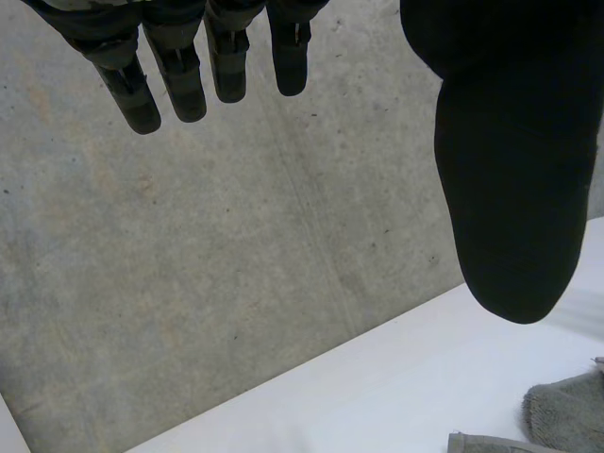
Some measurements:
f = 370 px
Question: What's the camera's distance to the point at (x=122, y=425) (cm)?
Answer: 62.6

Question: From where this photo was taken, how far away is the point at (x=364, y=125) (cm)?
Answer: 71.5

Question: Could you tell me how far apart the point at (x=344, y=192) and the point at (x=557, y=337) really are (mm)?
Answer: 405

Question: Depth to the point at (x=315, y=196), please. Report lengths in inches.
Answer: 27.4

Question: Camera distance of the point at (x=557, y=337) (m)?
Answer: 0.511

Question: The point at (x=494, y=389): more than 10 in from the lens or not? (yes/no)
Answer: yes

